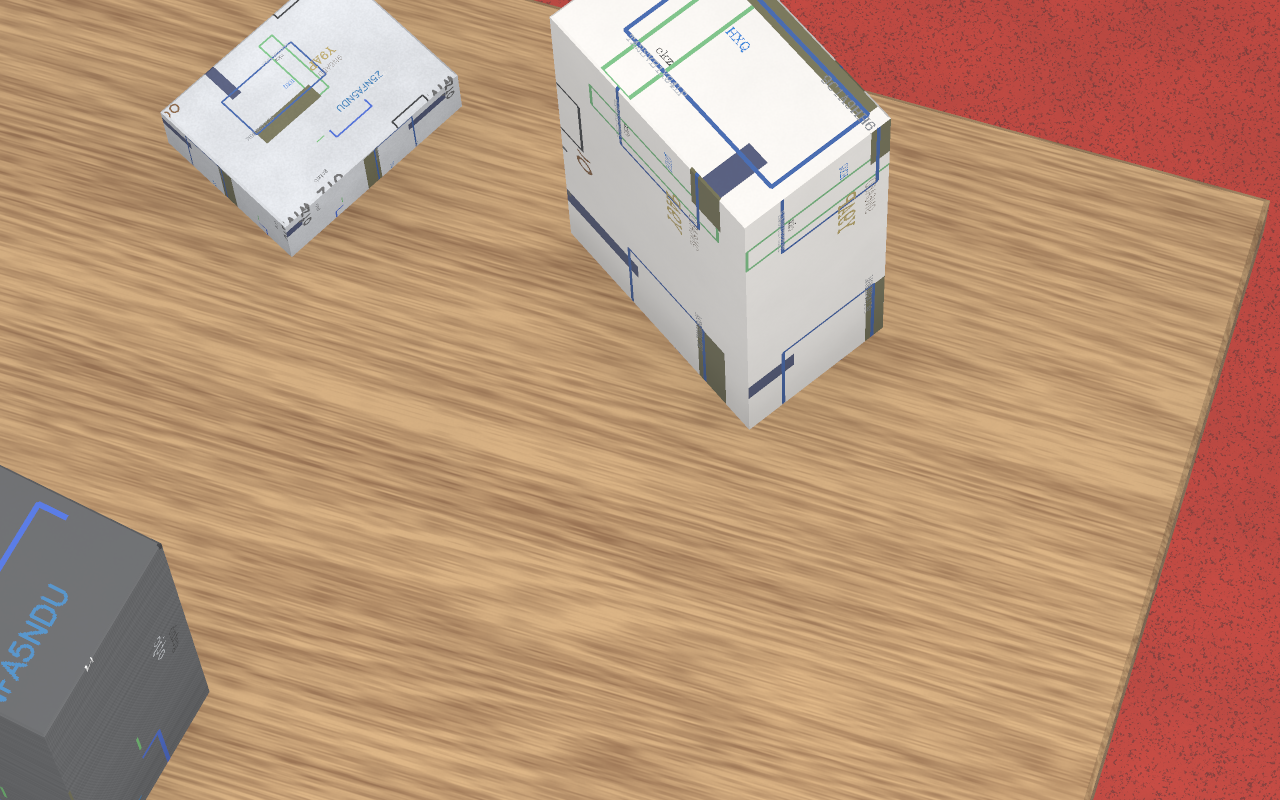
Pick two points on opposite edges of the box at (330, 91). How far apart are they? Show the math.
Actual size ≈ 8.9 cm
Edges: (220, 190), (403, 27)
Size in the image = √((403 − 220)² + (190 − 27)²) = 245 px
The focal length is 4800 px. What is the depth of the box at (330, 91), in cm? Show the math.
Distance = focal length × actual size ÷ size in the image = 4800 × 8.9 ÷ 245 = 174.4 cm
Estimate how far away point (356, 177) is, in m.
1.727
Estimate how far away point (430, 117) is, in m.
1.740
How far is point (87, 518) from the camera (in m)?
1.543
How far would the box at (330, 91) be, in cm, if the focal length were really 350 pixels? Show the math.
Distance = focal length × actual size ÷ size in the image = 350 × 8.9 ÷ 245 = 12.7 cm
